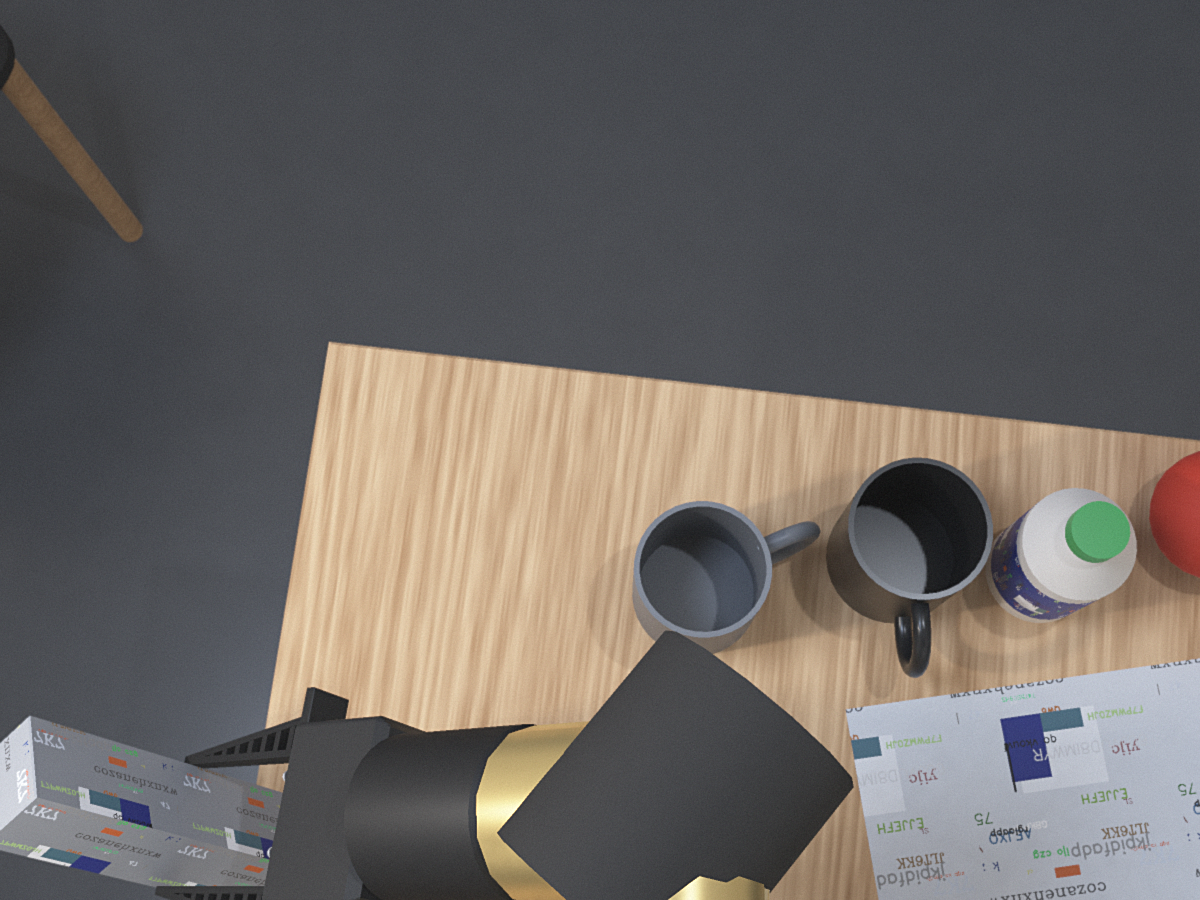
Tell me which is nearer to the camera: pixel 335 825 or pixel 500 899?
pixel 500 899

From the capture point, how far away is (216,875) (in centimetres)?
81.5

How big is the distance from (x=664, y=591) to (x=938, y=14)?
4.119 ft

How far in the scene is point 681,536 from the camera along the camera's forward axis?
984mm

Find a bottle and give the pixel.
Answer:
(1061, 556)

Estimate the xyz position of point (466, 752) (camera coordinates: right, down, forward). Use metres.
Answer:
(-0.053, 0.120, 0.660)

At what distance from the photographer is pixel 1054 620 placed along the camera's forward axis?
3.177ft

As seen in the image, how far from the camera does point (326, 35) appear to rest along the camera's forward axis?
2012 millimetres

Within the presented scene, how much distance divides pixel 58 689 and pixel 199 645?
160mm

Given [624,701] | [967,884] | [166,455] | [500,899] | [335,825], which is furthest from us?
[166,455]

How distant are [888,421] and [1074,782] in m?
0.234

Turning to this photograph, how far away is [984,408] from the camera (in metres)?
1.897

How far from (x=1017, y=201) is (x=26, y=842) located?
4.894 ft

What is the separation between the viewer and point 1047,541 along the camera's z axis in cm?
87.8

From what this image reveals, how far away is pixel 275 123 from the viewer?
198.5 cm

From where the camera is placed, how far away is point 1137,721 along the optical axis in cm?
96.0

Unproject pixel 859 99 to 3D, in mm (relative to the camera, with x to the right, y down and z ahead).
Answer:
(309, -417, 1986)

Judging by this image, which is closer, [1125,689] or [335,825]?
[335,825]
